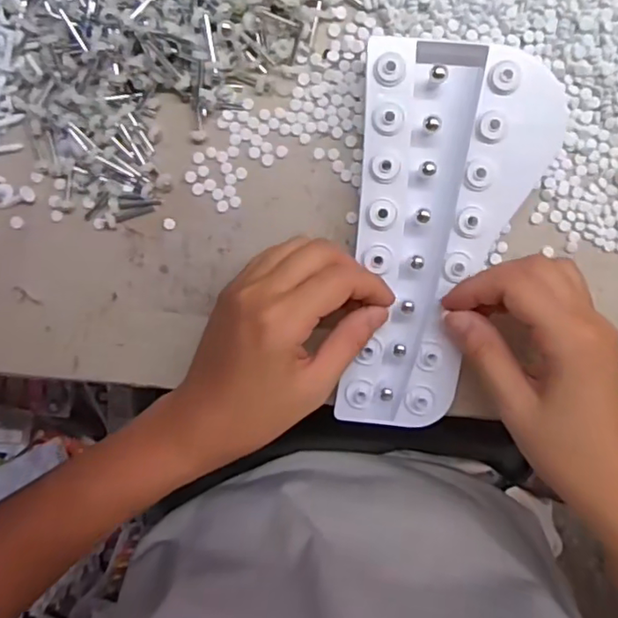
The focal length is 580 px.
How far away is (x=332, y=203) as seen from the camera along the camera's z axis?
1.219ft

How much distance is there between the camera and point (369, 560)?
0.353 m

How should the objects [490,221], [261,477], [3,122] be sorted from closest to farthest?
[490,221] → [3,122] → [261,477]

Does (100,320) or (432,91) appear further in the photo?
(100,320)

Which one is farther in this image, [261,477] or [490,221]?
[261,477]

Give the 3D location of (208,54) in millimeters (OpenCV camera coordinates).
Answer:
(-60, -152, 338)

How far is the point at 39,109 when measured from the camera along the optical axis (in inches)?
14.24

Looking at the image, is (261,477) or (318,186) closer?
(318,186)

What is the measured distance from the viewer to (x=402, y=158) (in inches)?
13.09

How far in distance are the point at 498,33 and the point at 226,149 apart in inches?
7.30

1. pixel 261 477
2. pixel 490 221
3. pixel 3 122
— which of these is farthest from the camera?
pixel 261 477

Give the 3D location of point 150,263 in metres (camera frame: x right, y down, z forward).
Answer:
(-0.104, -0.030, 0.383)

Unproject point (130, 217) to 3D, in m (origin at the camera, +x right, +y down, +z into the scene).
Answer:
(-0.116, -0.060, 0.378)

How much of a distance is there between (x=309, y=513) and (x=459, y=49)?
11.85 inches

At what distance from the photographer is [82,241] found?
382 mm

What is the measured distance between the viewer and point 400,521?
38.5cm

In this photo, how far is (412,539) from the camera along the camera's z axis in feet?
1.230

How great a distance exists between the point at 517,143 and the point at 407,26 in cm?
10.1

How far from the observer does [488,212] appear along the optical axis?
333 mm

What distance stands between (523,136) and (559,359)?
13.3cm

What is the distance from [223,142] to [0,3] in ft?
0.504

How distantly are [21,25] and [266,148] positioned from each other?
0.167 metres

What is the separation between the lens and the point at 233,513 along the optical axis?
0.410m
